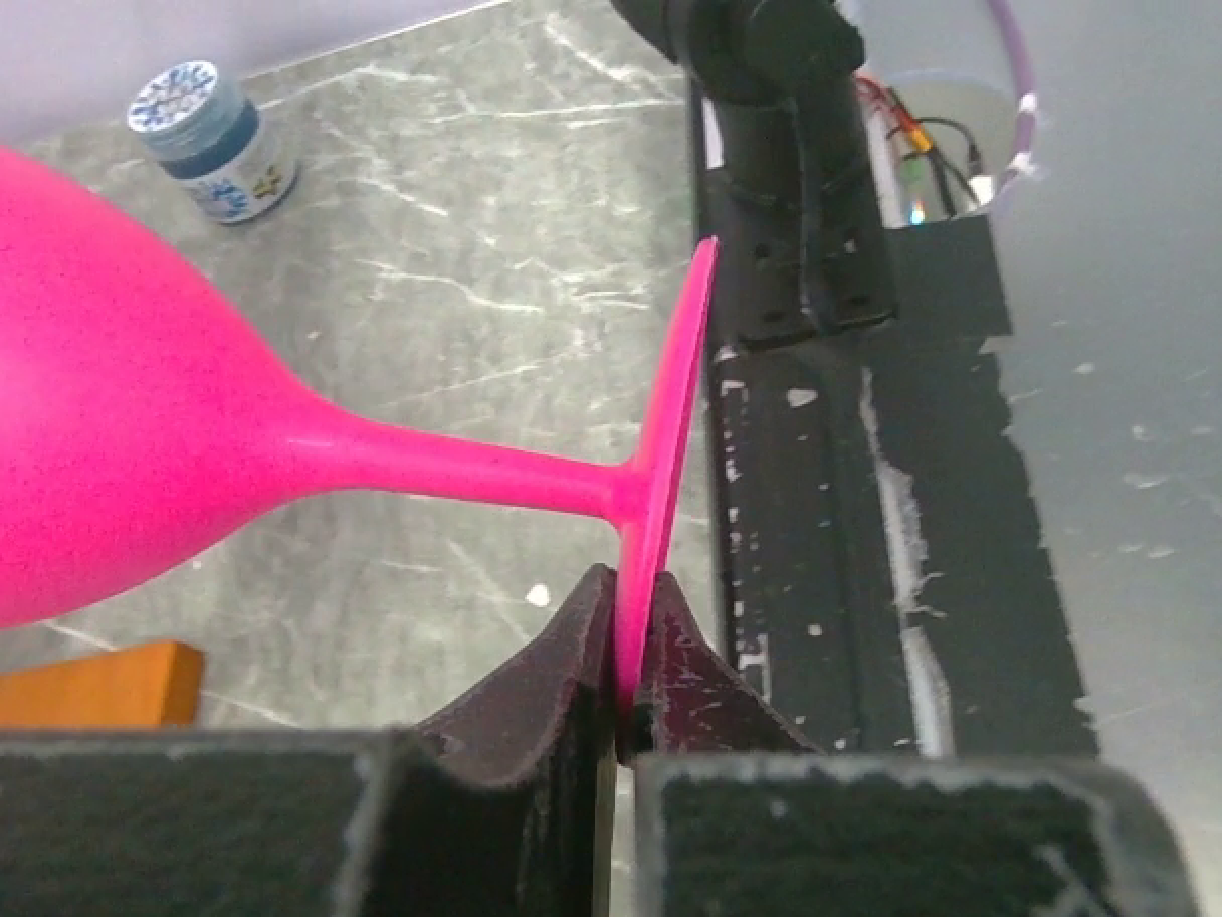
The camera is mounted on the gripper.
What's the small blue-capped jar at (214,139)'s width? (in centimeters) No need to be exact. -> Best guess: 6 cm.
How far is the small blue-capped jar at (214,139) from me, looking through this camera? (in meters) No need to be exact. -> Close to 0.48 m.
